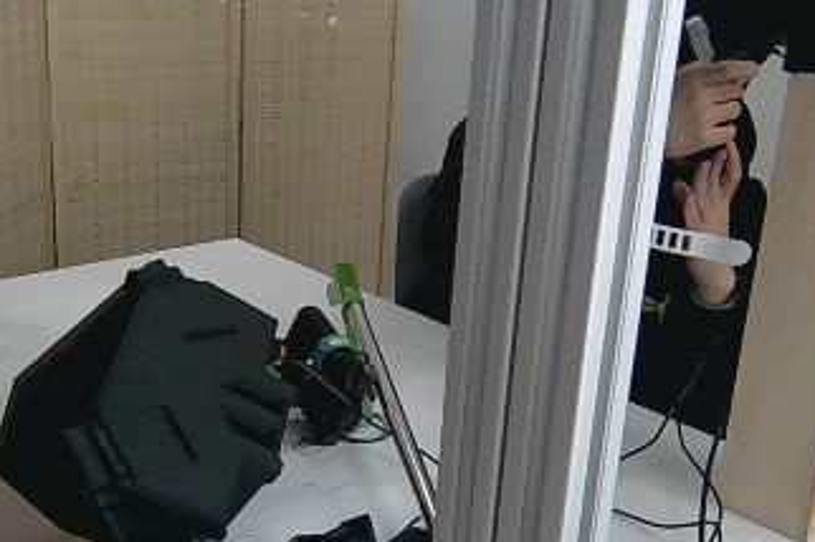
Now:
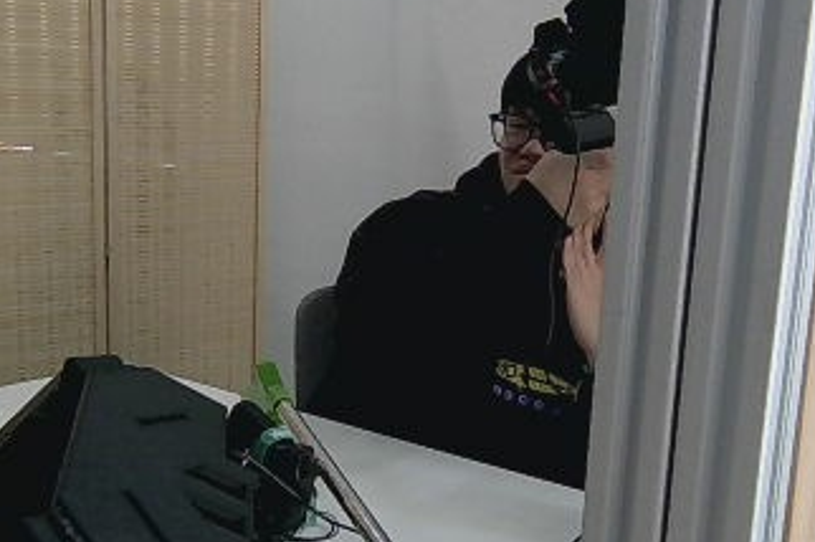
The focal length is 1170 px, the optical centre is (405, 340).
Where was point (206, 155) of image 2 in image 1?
[342, 20]
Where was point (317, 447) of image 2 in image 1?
[375, 354]
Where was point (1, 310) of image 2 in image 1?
[139, 170]
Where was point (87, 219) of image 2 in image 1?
[222, 83]
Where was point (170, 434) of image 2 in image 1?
[216, 349]
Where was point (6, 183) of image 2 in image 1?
[145, 47]
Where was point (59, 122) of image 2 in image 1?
out of view
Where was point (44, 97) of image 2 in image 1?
out of view
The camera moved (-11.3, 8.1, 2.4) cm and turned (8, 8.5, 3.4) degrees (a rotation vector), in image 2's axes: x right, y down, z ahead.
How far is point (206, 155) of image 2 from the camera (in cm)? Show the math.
In image 1: (342, 20)
Lens distortion: small
Corrected for the turn = (342, 20) rotated by (-8, -8.5, -3.4) degrees = (155, 195)
Shift in x = 155 − 206 = -51 px
Pixels from centre = 155 − 405 = -250 px
Depth = (focal length × move right − pixels from centre × move ahead) / shift = (1170 × (-11.3) − (-250) × 2.4) / (-51) = (-13221 − (-600)) / (-51) = -12621 / (-51) = 247.5 cm
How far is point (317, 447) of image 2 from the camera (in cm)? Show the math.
In image 1: (375, 354)
Lens distortion: small
Corrected for the turn = (375, 354) rotated by (-8, -8.5, -3.4) degrees = (204, 527)
Shift in x = 204 − 317 = -113 px
Pixels from centre = 204 − 405 = -201 px
Depth = (focal length × move right − pixels from centre × move ahead) / shift = (1170 × (-11.3) − (-201) × 2.4) / (-113) = (-13221 − (-482.4)) / (-113) = -12738.6 / (-113) = 112.7 cm
